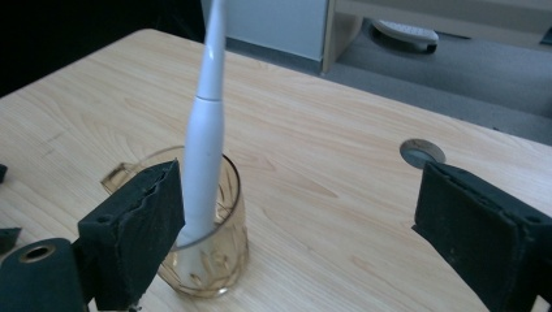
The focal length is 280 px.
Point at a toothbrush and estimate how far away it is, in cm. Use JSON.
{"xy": [206, 121], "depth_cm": 16.2}
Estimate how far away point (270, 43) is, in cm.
151.1
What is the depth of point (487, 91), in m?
1.36
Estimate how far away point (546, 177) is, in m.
0.29
